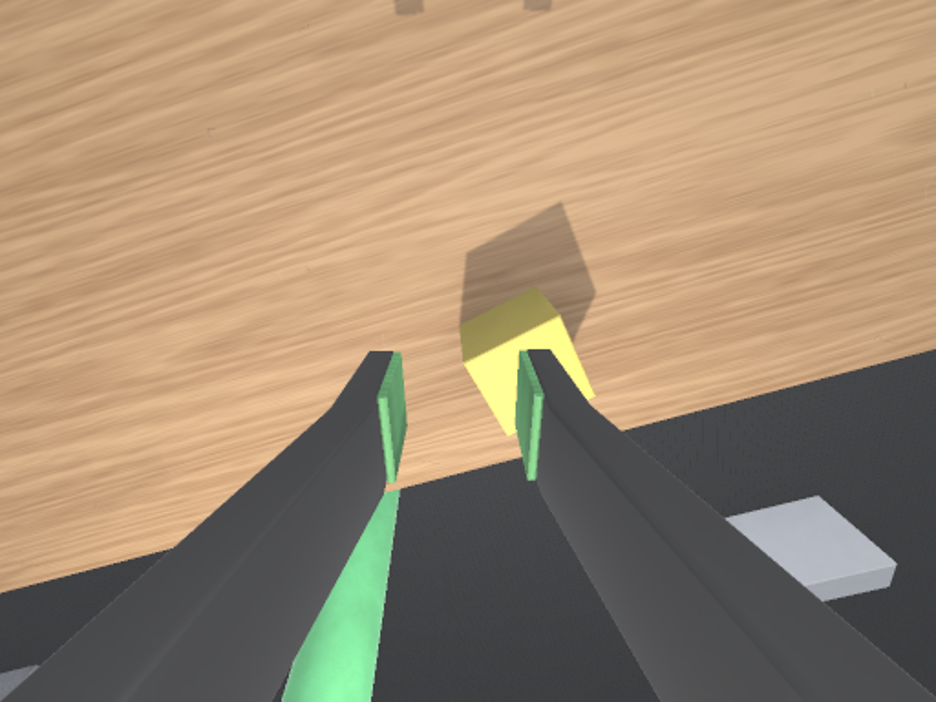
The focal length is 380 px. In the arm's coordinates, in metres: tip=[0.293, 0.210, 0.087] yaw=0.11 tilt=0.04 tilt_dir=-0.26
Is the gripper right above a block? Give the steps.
Block: pixel (501, 344)
Going straight down, the gripper lands at: (452, 280)
Offset right in the image ~ 0.021 m
Offset up in the image ~ -0.017 m
Image right, in the arm's axes = (cos(yaw), sin(yaw)) = (cos(0.11), sin(0.11)) = (0.994, 0.110)
Image up, in the arm's axes = (-sin(yaw), cos(yaw)) = (-0.110, 0.994)
Move = offset right * image right + offset up * image up = 0.021 * (0.994, 0.110) + (-0.017) * (-0.110, 0.994) = (0.023, -0.015) m
Goal = tip + move = (0.293, 0.210) + (0.023, -0.015) = (0.316, 0.195) m
Distance to move = sqrt(0.023**2 + (-0.015)**2) = 0.027 m
Lined up (within 0.02 m)? 0.027 >= 0.02, so no
